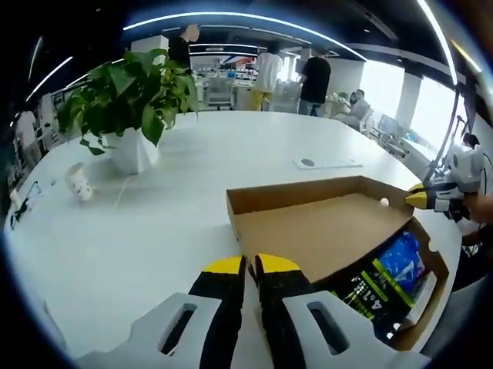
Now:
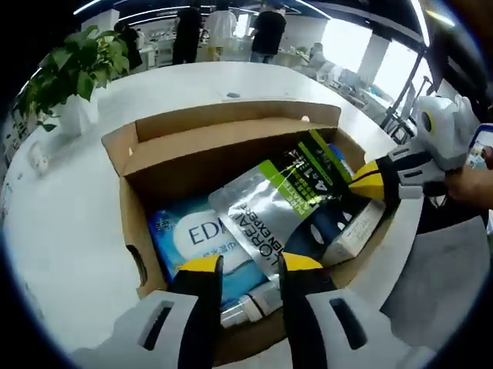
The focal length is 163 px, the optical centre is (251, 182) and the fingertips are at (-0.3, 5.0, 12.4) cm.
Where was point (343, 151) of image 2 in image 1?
[416, 237]
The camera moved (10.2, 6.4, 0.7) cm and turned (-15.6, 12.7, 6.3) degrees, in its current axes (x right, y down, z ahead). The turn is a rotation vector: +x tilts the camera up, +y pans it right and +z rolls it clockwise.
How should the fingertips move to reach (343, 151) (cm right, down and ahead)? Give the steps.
Match in image 1: (416, 237)
Lens distortion: too large to triangulate
Depth by eye ~ 22.7 cm
Right of the camera ~ 14.6 cm
Down from the camera ~ -5.1 cm
Offset = (right, down, depth) - fingertips = (14.6, -5.1, 22.7) - (-0.3, 5.0, 12.4) = (14.9, -10.1, 10.3) cm
Between the fingers? no
